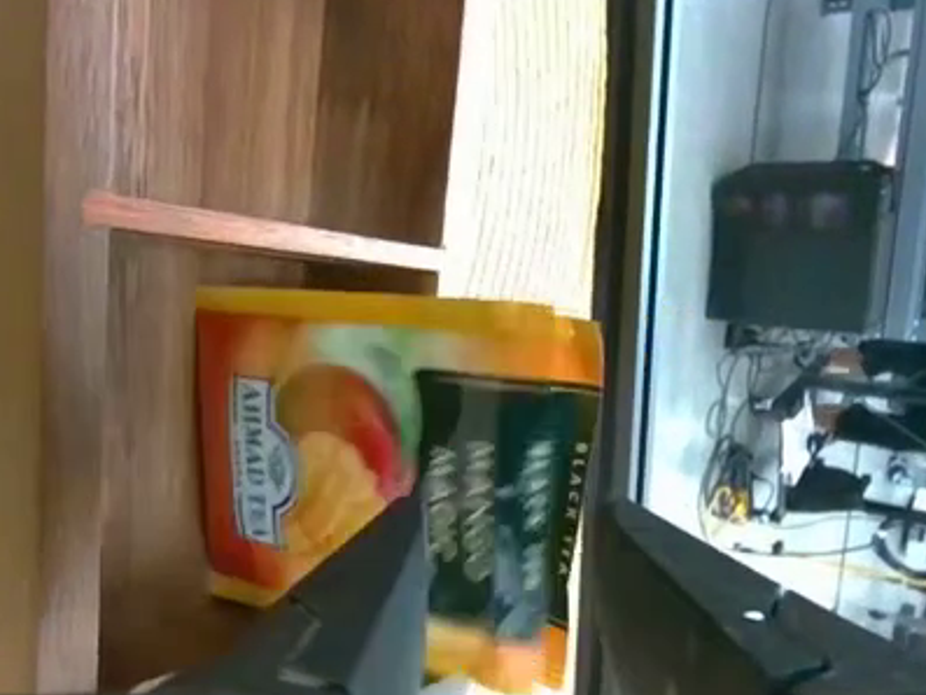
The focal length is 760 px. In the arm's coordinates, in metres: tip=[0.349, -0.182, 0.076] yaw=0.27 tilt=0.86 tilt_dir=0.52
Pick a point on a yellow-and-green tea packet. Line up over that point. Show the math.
Yellow-and-green tea packet: at (388, 472)
Going straight down, the gripper lands at: (449, 516)
Offset right in the picture ≈ 0.000 m
Offset up in the picture ≈ 0.004 m
Picture right, in the arm's axes = (cos(yaw), sin(yaw)) = (cos(0.27), sin(0.27)) = (0.964, 0.267)
Picture up, in the arm's axes = (-sin(yaw), cos(yaw)) = (-0.267, 0.964)
Move = offset right × picture right + offset up × picture up = 0.000 × (0.964, 0.267) + 0.004 × (-0.267, 0.964) = (-0.001, 0.004) m
Target = tip + move = (0.349, -0.182) + (-0.001, 0.004) = (0.348, -0.178) m
Length of the move = √((-0.001)² + 0.004²) = 0.004 m
Lined up before the move (within 0.02 m)? 0.004 < 0.02, so yes
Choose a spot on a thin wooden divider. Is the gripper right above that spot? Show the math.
Thin wooden divider: at (262, 227)
Going straight down, the gripper lands at: (449, 516)
Offset right in the picture ≈ -0.020 m
Offset up in the picture ≈ 0.044 m
Picture right, in the arm's axes = (cos(yaw), sin(yaw)) = (cos(0.27), sin(0.27)) = (0.964, 0.267)
Picture up, in the arm's axes = (-sin(yaw), cos(yaw)) = (-0.267, 0.964)
Move = offset right × picture right + offset up × picture up = -0.020 × (0.964, 0.267) + 0.044 × (-0.267, 0.964) = (-0.031, 0.037) m
Target = tip + move = (0.349, -0.182) + (-0.031, 0.037) = (0.318, -0.145) m
Length of the move = √((-0.031)² + 0.037²) = 0.048 m
Lined up (within 0.02 m)? 0.048 ≥ 0.02, so no
